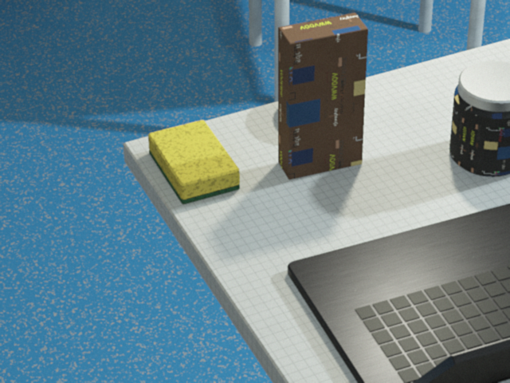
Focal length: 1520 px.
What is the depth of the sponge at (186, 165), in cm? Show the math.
Actual span ≈ 7.3 cm
Edges: (166, 179), (220, 144)
Span in pixels = √((220 − 166)² + (179 − 144)²) = 64 px
Distance from the camera = focal length × actual span / span in pixels = 1520 × 7.3 / 64 = 173.4 cm
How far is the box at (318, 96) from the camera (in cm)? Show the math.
Actual span ≈ 9.4 cm
Edges: (278, 96), (364, 96)
Span in pixels = 364 − 278 = 86 px
Distance from the camera = focal length × actual span / span in pixels = 1520 × 9.4 / 86 = 166.1 cm
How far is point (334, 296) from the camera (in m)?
1.517
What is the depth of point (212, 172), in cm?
165.4
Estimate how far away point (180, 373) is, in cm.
253.4
